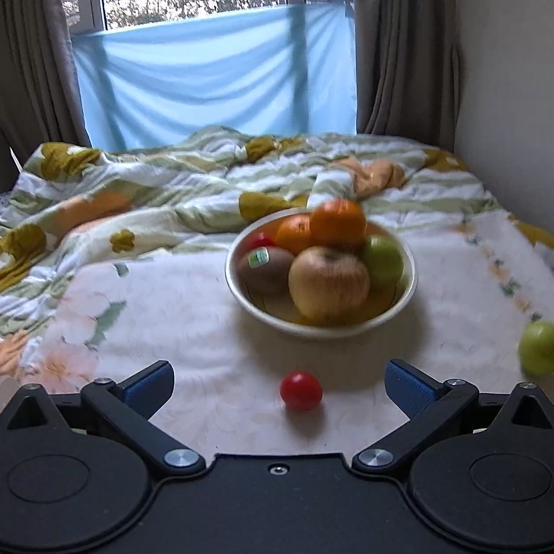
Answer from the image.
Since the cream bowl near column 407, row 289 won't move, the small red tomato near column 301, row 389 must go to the right in the image to meet it.
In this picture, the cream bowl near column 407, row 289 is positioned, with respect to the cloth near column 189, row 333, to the right.
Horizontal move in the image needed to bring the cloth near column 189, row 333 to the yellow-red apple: right.
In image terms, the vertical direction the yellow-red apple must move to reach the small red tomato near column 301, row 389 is down.
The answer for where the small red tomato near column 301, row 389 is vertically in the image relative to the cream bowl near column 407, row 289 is down.
